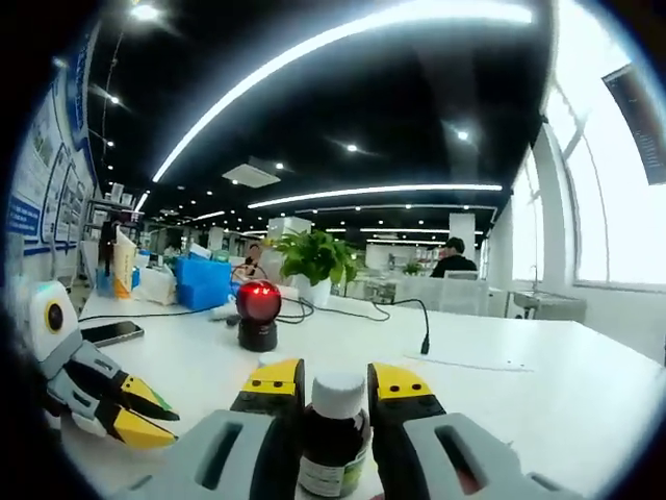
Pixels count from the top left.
Depth to the dark medicine bottle at (334,444), please. Use meters.

0.09 m

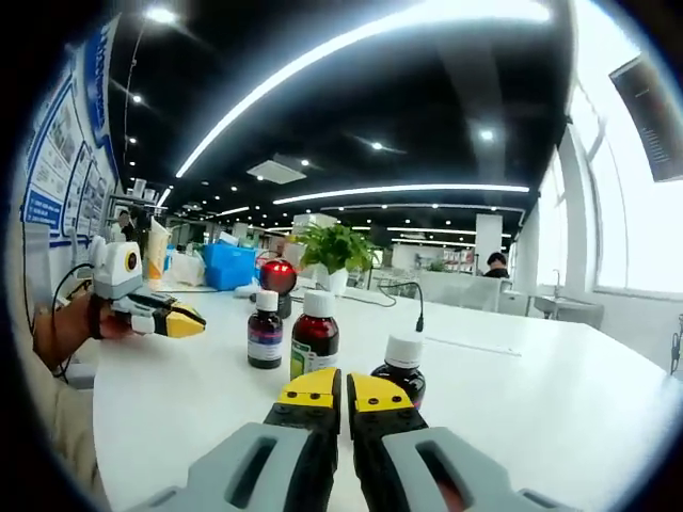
Depth to the potted plant at (333,248), please. Use meters.

0.94 m

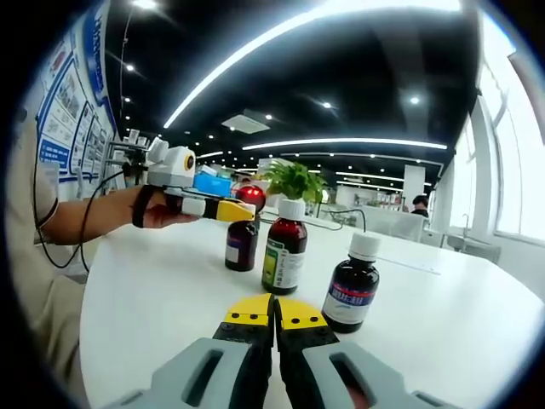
Depth to the counter at (170,290), please. Use meters.

0.16 m

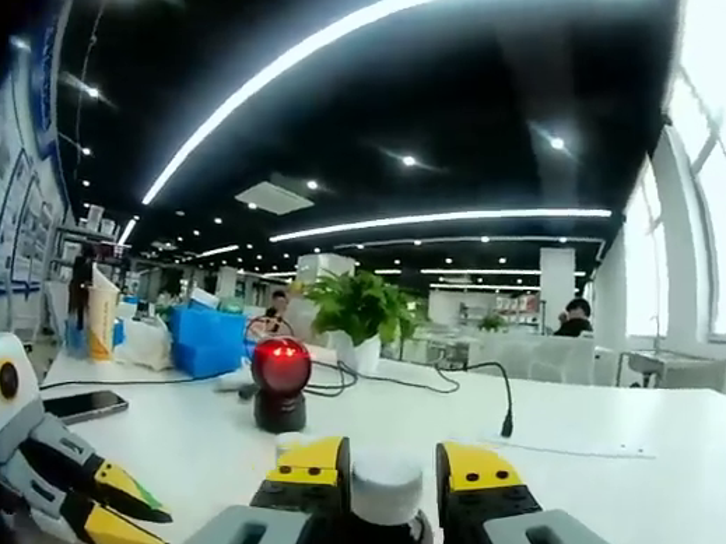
Depth to point (425,259), please. Use meters.

5.32 m

